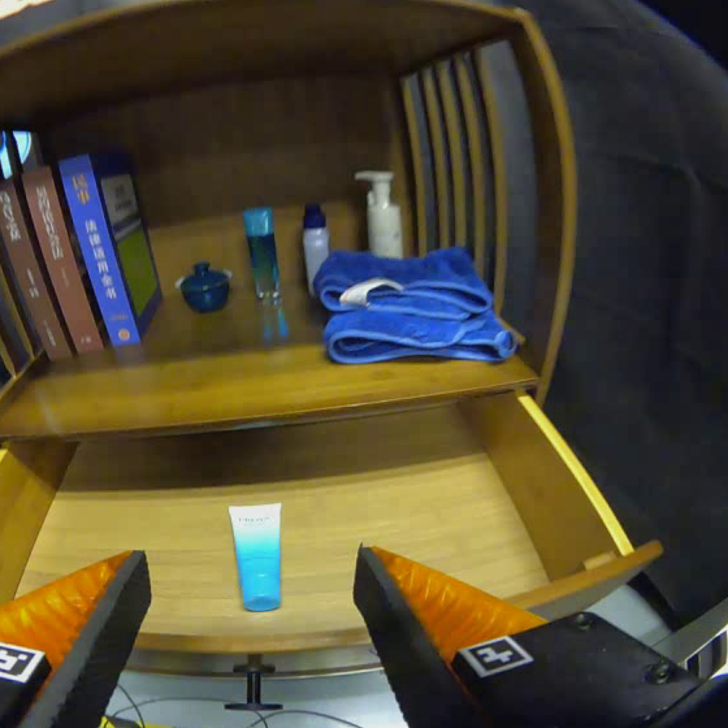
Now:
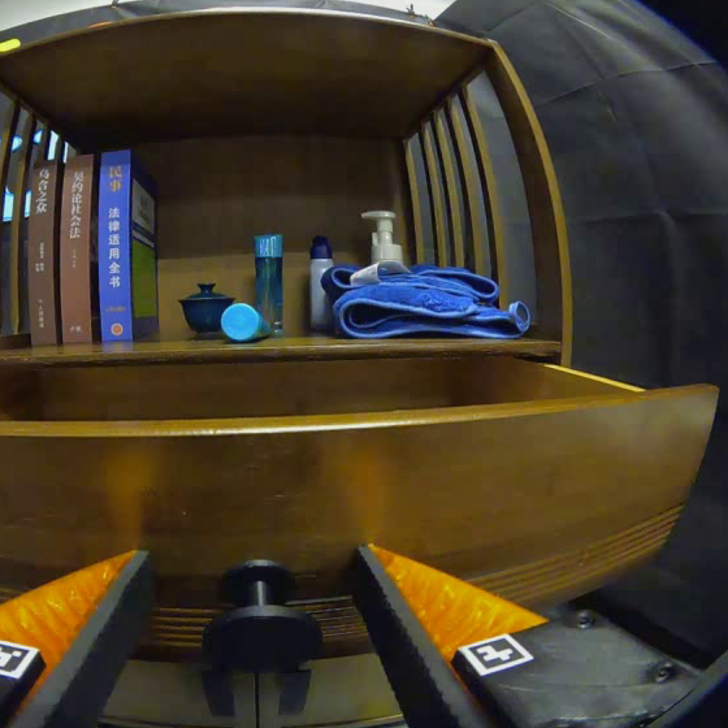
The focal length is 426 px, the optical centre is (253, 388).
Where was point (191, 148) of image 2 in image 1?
[160, 109]
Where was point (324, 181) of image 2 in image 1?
[311, 132]
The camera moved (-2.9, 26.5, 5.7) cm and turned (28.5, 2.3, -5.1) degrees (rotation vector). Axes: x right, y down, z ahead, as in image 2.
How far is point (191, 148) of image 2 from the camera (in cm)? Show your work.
In image 1: (160, 109)
Lens distortion: too large to triangulate
Depth ~ 60.4 cm
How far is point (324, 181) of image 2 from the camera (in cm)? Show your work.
In image 1: (311, 132)
Lens distortion: too large to triangulate
Depth ~ 61.9 cm
